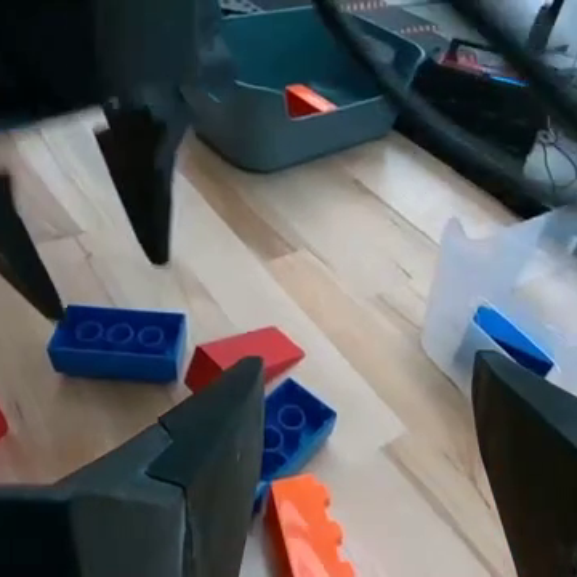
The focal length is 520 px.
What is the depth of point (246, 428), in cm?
8.5
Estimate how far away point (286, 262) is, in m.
0.361
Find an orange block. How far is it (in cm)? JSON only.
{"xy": [303, 531], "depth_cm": 20.1}
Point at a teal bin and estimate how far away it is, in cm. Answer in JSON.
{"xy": [286, 48], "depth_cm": 52.1}
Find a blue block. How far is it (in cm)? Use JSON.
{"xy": [111, 343], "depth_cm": 26.8}
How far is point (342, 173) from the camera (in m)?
0.451
